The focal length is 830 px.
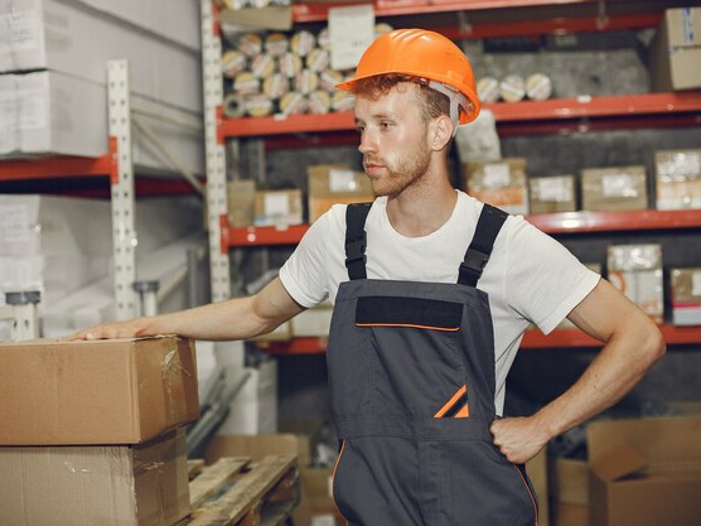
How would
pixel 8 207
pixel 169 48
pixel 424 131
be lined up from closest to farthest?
pixel 424 131, pixel 8 207, pixel 169 48

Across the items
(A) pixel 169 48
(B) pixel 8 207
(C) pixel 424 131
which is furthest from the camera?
(A) pixel 169 48

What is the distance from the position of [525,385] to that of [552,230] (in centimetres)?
115

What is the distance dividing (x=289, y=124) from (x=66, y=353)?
2211 mm

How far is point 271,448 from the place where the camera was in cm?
374

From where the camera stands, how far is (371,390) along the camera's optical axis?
186 cm

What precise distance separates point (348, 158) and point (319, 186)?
0.94 m

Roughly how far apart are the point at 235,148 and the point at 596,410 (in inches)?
117

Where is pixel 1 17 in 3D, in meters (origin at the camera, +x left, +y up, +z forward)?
(1.31, 0.93, 3.16)

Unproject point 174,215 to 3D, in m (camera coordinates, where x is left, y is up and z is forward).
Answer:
(1.00, 0.27, 4.74)

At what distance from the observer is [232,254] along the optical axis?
173 inches

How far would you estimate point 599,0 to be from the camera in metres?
3.98

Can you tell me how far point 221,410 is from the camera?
3631 millimetres

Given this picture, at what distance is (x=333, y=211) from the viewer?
2.16 m

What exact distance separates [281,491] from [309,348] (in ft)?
3.73

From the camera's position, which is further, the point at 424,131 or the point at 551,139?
the point at 551,139

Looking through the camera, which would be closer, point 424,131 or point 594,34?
point 424,131

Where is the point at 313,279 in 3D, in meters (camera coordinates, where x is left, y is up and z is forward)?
(0.10, -0.04, 2.19)

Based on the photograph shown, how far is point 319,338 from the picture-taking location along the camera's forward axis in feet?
13.1

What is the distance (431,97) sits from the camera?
198 centimetres

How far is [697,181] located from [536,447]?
2.38m

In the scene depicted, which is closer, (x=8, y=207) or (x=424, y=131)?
(x=424, y=131)

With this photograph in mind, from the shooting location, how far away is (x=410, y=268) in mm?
1959
